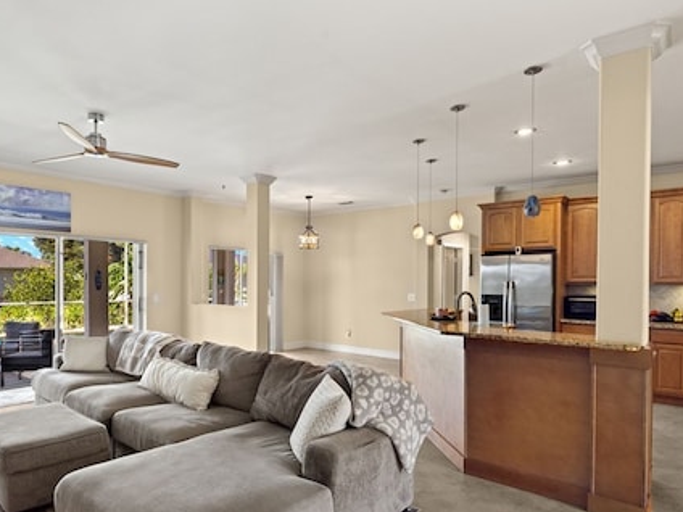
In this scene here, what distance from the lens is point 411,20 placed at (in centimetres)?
272

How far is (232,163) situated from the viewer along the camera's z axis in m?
5.73

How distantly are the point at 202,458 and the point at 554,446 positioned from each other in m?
2.29

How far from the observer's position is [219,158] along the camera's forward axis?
18.0 feet

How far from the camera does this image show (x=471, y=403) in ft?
11.6

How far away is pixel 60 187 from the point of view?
5952 mm

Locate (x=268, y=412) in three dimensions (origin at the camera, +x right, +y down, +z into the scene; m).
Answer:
(-0.51, 1.07, 3.06)

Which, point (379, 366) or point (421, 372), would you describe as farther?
point (379, 366)

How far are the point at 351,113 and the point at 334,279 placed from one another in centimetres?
564

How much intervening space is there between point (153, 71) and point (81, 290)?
13.9 feet

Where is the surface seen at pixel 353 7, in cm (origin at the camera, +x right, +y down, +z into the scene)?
(5, -130, 257)

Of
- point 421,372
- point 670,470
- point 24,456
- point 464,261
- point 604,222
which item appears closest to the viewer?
point 24,456

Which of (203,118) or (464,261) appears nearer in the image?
(203,118)

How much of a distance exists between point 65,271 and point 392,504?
18.0 ft

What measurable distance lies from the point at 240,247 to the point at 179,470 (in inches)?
259

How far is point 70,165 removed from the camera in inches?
223

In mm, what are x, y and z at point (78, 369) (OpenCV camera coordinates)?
(-2674, 1149, 4387)

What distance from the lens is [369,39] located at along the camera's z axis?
2911mm

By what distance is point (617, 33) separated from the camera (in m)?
2.96

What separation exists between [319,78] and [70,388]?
11.0ft

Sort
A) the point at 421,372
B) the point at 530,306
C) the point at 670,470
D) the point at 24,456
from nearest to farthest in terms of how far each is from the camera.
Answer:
the point at 24,456 → the point at 670,470 → the point at 421,372 → the point at 530,306

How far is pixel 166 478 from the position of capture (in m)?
2.02
